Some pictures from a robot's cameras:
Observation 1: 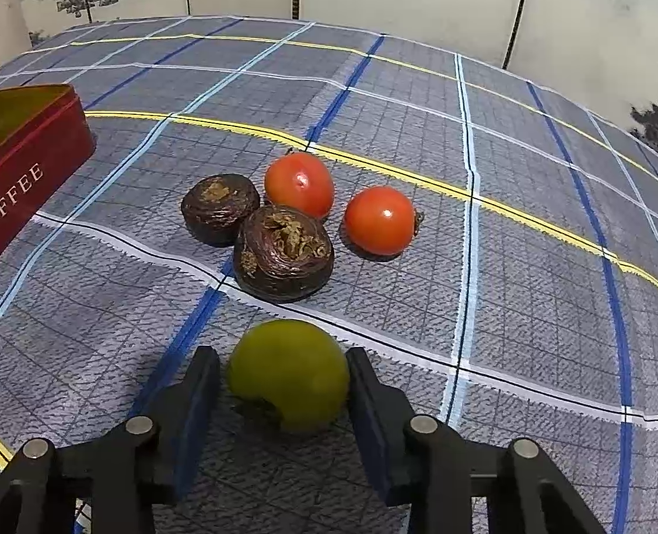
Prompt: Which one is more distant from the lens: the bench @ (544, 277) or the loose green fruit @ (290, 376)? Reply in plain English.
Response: The bench is more distant.

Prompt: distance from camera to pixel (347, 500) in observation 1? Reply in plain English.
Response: 0.098 m or so.

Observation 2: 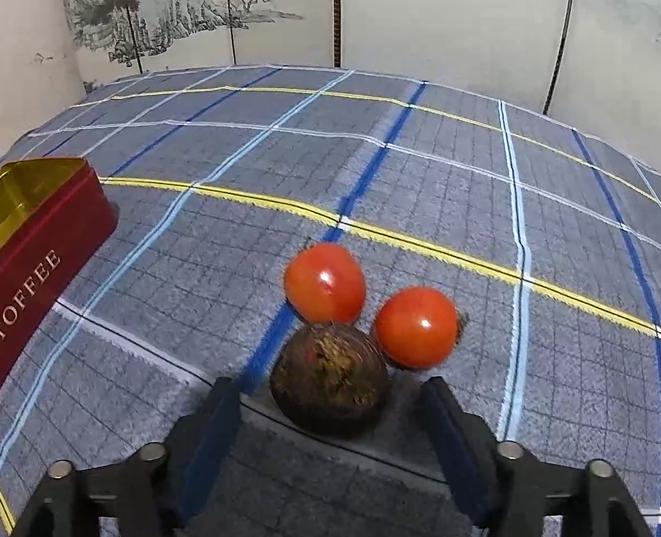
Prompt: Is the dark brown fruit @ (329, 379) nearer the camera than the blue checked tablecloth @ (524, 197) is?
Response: Yes.

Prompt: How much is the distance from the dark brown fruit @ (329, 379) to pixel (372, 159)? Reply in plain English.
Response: Around 0.179 m, point to point.

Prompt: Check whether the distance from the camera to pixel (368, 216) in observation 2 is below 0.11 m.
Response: No.

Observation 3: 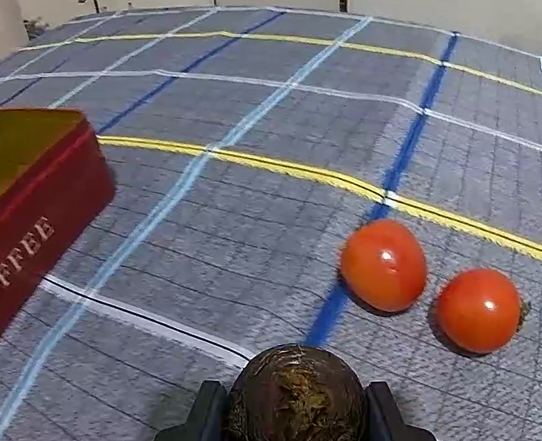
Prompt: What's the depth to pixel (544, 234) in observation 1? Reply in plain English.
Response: It's roughly 0.189 m from the lens.

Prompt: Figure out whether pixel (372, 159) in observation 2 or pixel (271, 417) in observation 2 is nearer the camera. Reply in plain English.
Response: Pixel (271, 417) in observation 2, by the look of it.

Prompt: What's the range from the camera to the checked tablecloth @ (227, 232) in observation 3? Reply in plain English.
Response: I'd estimate 0.194 m.

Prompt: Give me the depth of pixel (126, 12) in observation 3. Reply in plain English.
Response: Roughly 0.604 m.

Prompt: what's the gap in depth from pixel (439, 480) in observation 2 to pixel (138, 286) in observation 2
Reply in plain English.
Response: Roughly 0.059 m.

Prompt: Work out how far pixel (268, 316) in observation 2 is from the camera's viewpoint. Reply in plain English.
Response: I'd estimate 0.143 m.

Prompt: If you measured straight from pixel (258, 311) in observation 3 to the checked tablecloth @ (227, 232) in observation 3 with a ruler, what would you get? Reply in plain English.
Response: Just about 0.049 m.

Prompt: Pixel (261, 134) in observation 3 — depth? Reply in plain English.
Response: It's roughly 0.256 m from the lens.

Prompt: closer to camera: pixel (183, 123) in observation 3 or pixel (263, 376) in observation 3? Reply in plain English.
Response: Pixel (263, 376) in observation 3 is closer.

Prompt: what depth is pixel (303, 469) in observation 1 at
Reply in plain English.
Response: Roughly 0.103 m.

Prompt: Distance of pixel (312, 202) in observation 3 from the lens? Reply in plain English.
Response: 0.203 m from the camera.

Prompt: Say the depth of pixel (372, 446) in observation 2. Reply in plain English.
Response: 0.106 m, roughly.

